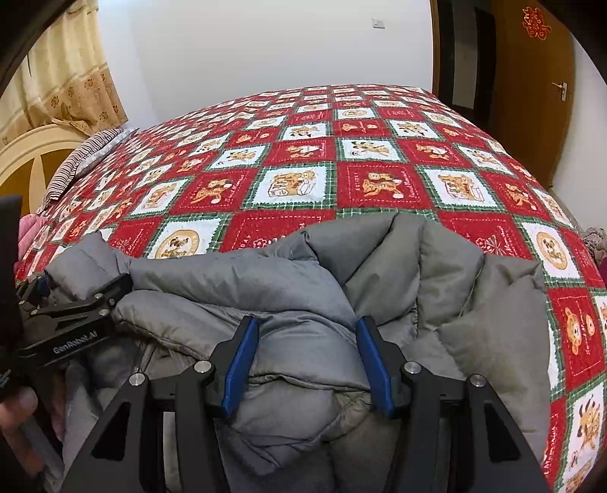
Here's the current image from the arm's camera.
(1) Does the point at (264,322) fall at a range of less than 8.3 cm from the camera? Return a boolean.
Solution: False
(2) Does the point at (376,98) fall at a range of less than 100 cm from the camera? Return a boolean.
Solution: True
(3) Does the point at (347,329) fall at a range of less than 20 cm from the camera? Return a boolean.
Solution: True
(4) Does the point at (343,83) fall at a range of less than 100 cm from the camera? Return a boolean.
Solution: False
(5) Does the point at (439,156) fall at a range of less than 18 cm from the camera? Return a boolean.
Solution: False
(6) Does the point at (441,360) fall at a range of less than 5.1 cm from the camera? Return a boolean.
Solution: False
